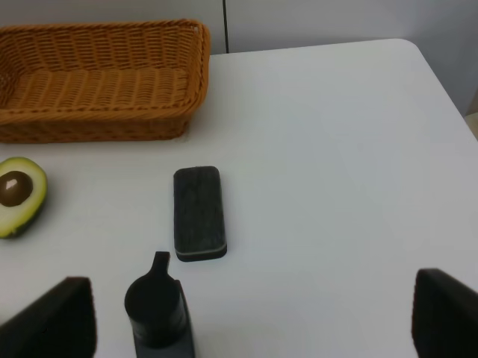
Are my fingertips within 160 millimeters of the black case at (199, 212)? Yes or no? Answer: no
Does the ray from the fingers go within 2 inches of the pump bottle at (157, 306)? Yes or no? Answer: no
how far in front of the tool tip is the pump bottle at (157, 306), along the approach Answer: 10.8 centimeters
